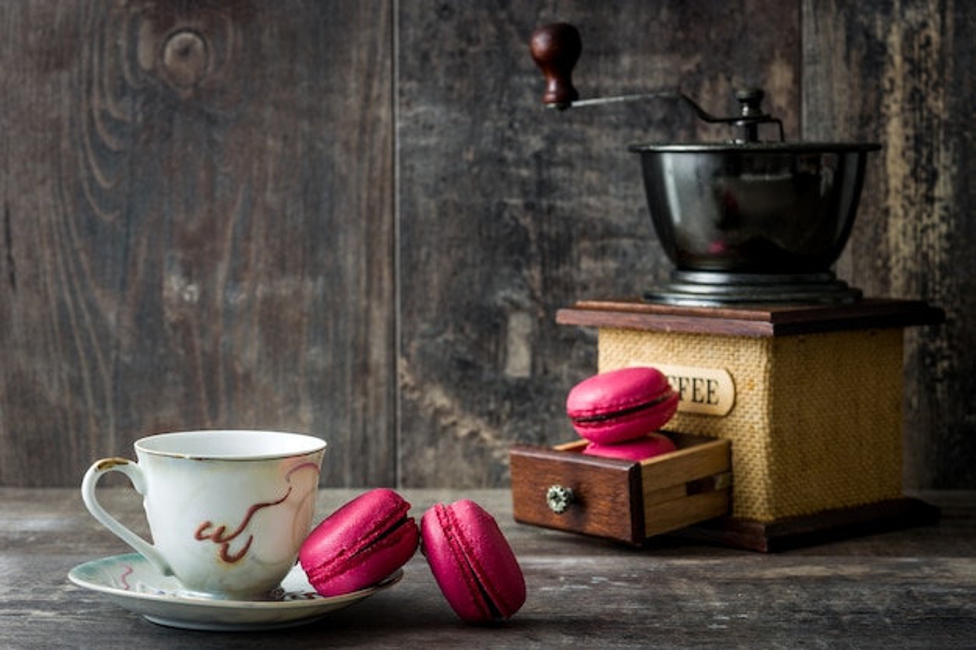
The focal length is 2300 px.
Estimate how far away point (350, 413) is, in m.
1.186
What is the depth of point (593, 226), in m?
1.176
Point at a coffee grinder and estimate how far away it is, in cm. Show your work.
Location: (755, 328)
Opposite edges: (563, 24), (830, 538)
Size in pixels = sqrt((830 - 563)^2 + (538 - 24)^2) = 579 px
Real size ≈ 26.1 cm
Distance from the camera = focal length * real size / size in pixels = 2300 * 26.1 / 579 = 103.7 cm
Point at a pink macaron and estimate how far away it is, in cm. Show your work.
Location: (471, 561)
Opposite edges: (437, 504), (505, 618)
Size in pixels = sqrt((505 - 437)^2 + (618 - 504)^2) = 133 px
Real size ≈ 4.9 cm
Distance from the camera = focal length * real size / size in pixels = 2300 * 4.9 / 133 = 84.7 cm
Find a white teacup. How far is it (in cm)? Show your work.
Location: (219, 505)
Opposite edges: (84, 502), (312, 508)
Size in pixels = sqrt((312 - 84)^2 + (508 - 502)^2) = 228 px
Real size ≈ 8.2 cm
Distance from the camera = focal length * real size / size in pixels = 2300 * 8.2 / 228 = 82.7 cm
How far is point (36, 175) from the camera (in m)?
1.171
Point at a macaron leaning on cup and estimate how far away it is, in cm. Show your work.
Location: (360, 543)
Opposite edges: (307, 577), (409, 510)
Size in pixels = sqrt((409 - 307)^2 + (577 - 510)^2) = 122 px
Real size ≈ 4.4 cm
Distance from the camera = focal length * real size / size in pixels = 2300 * 4.4 / 122 = 83.0 cm
